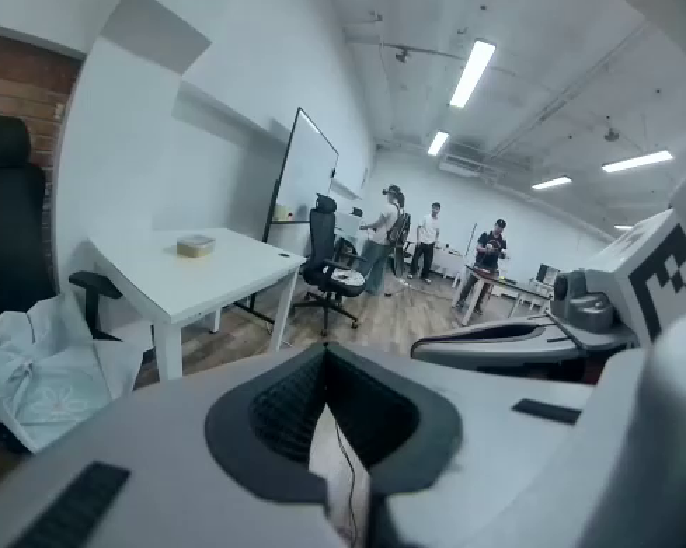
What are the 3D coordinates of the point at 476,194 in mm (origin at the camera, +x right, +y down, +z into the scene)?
(3450, -1922, 4753)

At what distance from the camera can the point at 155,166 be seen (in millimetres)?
603

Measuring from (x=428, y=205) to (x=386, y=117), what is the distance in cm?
241.2

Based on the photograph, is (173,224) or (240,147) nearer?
(173,224)

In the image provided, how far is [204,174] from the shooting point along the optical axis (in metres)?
1.027

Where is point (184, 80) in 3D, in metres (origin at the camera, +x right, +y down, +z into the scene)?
(-0.679, -0.826, 0.530)

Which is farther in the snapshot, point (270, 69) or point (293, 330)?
point (293, 330)

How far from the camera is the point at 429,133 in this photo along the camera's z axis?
3832 millimetres

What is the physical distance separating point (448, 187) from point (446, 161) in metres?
0.649

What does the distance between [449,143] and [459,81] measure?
9.433 feet

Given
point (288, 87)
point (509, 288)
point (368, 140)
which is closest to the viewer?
point (288, 87)

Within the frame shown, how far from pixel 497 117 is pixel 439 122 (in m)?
1.100

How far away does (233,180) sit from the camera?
128.2 cm

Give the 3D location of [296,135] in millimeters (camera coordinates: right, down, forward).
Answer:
(-323, -1005, 1304)

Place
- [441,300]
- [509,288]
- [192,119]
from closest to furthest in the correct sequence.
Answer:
[192,119]
[509,288]
[441,300]

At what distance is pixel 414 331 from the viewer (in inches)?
90.17

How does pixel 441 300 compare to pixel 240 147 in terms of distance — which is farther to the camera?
pixel 441 300

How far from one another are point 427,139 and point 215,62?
4.839 meters

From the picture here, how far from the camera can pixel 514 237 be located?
474.5 centimetres

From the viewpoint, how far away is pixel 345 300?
252.8cm

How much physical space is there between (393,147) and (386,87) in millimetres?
2393

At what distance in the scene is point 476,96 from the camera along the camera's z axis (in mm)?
2181

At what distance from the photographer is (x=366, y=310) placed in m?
2.441
